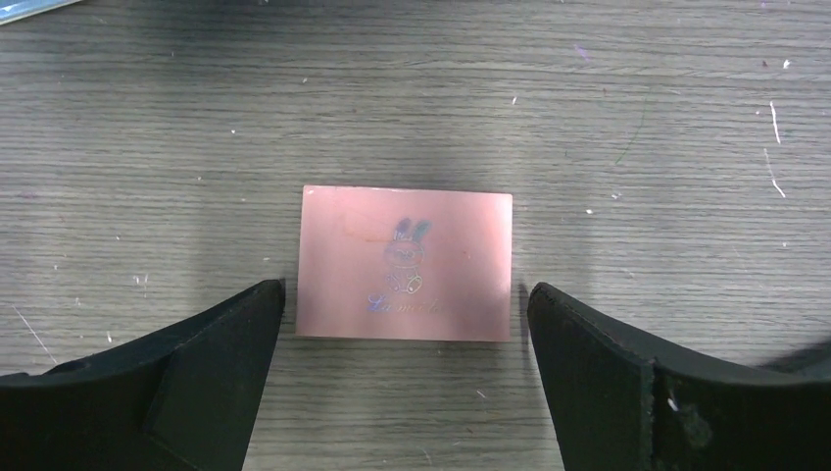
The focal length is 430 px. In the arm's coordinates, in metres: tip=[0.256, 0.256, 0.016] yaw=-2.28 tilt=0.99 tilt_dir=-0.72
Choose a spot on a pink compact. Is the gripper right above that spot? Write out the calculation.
Pink compact: pixel (405, 269)
Going straight down, the gripper lands at: (401, 292)
Gap right in the picture ~ 0.001 m
Gap up in the picture ~ 0.009 m
Picture right, in the arm's axes = (cos(yaw), sin(yaw)) = (cos(-2.28), sin(-2.28)) = (-0.651, -0.759)
Picture up, in the arm's axes = (-sin(yaw), cos(yaw)) = (0.759, -0.651)
Move = gap right * picture right + gap up * picture up = 0.001 * (-0.651, -0.759) + 0.009 * (0.759, -0.651) = (0.006, -0.007) m
Goal = tip + move = (0.256, 0.256) + (0.006, -0.007) = (0.262, 0.249) m
Distance to move = sqrt(0.006**2 + (-0.007)**2) = 0.009 m
Lined up (within 0.02 m)? 0.009 < 0.02, so yes
